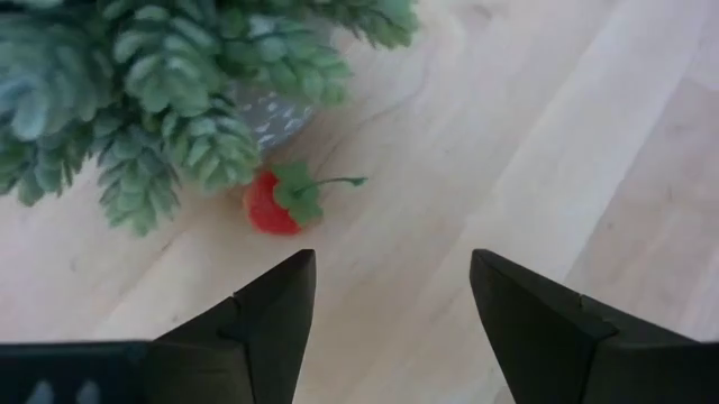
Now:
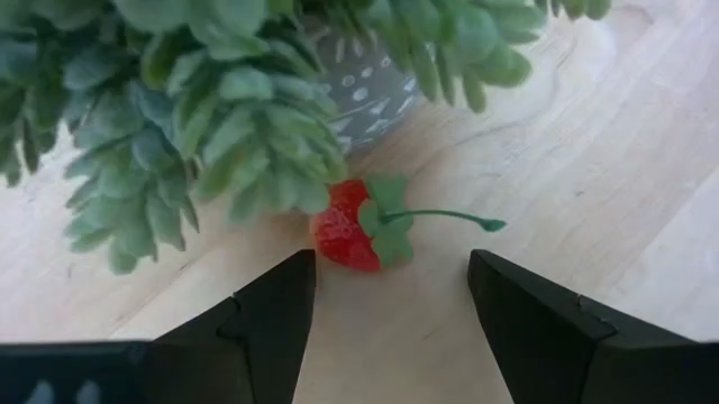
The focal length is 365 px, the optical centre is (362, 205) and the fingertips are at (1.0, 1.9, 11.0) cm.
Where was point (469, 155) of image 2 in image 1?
[369, 132]
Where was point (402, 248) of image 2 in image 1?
[314, 213]
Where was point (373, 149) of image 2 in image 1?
[297, 137]
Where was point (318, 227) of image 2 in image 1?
[249, 210]
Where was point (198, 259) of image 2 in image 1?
[174, 240]
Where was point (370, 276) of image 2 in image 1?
[290, 238]
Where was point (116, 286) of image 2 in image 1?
[111, 271]
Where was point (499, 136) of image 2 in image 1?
[389, 115]
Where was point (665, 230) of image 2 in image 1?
[507, 170]
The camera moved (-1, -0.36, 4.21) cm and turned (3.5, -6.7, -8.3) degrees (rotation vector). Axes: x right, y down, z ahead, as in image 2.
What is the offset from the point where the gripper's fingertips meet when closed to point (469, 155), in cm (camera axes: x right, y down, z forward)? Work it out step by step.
Same point in image 1: (369, 132)
Lens distortion: small
Without the rotation = (369, 132) rotated by (-3.5, 6.7, 8.3) degrees = (420, 159)
Disparity in x = 420 - 469 = -49 px
Pixels from centre = 420 - 362 = 58 px
Depth = (focal length × move right - pixels from centre × move ahead) / disparity = (365 × (-1) - 58 × 4.21) / (-49) = (-365 - 244.18) / (-49) = -609.18 / (-49) = 12.4 cm
Right of the camera = (x - centre x) × depth / focal length = (469 - 362) × 12.4 / 365 = 3.6 cm
Down from the camera = (y - centre y) × depth / focal length = (155 - 205) × 12.4 / 365 = -1.7 cm
From the fingertips = (right, down, depth) - fingertips = (3.6, -1.7, 12.4) - (1.0, 1.9, 11.0) = (2.6, -3.6, 1.4) cm
Would closing now pinch that exact spot? no
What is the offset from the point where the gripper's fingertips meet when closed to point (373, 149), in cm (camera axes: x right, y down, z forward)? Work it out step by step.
Same point in image 1: (297, 137)
Lens distortion: small
Without the rotation = (297, 137) rotated by (-3.5, 6.7, 8.3) degrees = (349, 155)
Disparity in x = 349 - 373 = -24 px
Pixels from centre = 349 - 362 = -13 px
Depth = (focal length × move right - pixels from centre × move ahead) / disparity = (365 × (-1) - (-13) × 4.21) / (-24) = (-365 - (-54.73)) / (-24) = -310.27 / (-24) = 12.9 cm
Right of the camera = (x - centre x) × depth / focal length = (373 - 362) × 12.9 / 365 = 0.4 cm
Down from the camera = (y - centre y) × depth / focal length = (149 - 205) × 12.9 / 365 = -2.0 cm
From the fingertips = (right, down, depth) - fingertips = (0.4, -2.0, 12.9) - (1.0, 1.9, 11.0) = (-0.6, -3.9, 1.9) cm
Would closing now pinch that exact spot? no
